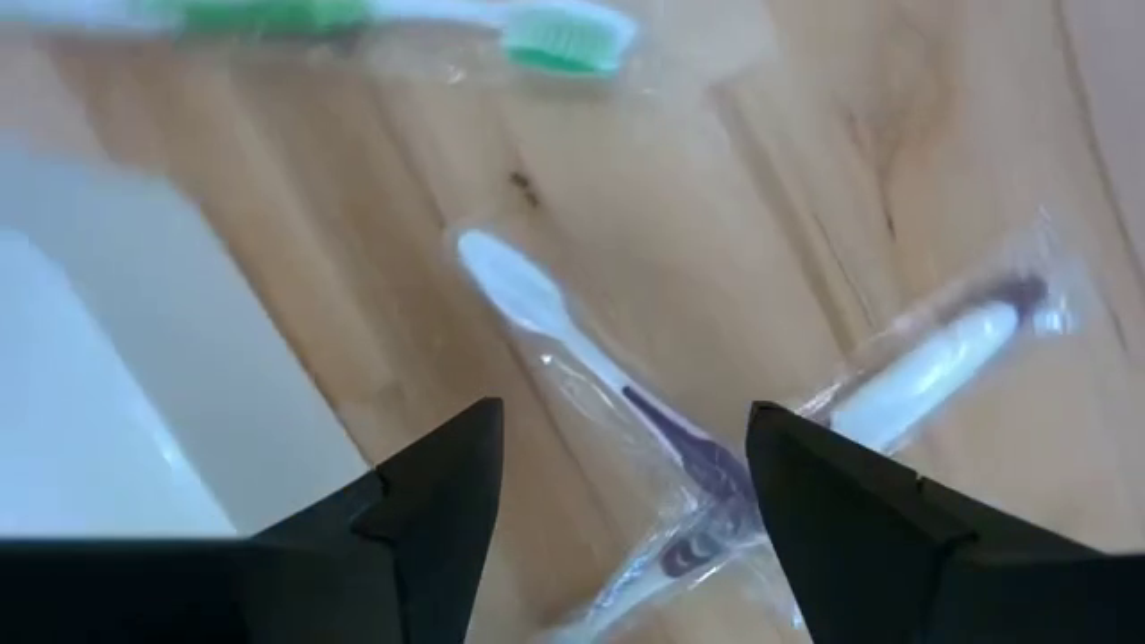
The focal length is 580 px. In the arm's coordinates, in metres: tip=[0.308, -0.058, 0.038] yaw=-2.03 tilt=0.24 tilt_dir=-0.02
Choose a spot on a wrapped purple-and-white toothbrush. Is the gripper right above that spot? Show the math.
Wrapped purple-and-white toothbrush: at (600, 403)
Going straight down, the gripper lands at: (630, 369)
Error right in the picture ≈ -0.008 m
Error up in the picture ≈ -0.009 m
Picture right, in the arm's axes = (cos(yaw), sin(yaw)) = (cos(-2.03), sin(-2.03)) = (-0.443, -0.896)
Picture up, in the arm's axes = (-sin(yaw), cos(yaw)) = (0.896, -0.443)
Move = error right × picture right + error up × picture up = -0.008 × (-0.443, -0.896) + (-0.009) × (0.896, -0.443) = (-0.005, 0.011) m
New position = tip + move = (0.308, -0.058) + (-0.005, 0.011) = (0.303, -0.047) m
Length of the move = √((-0.005)² + 0.011²) = 0.012 m
Lined up (within 0.02 m)? 0.012 < 0.02, so yes
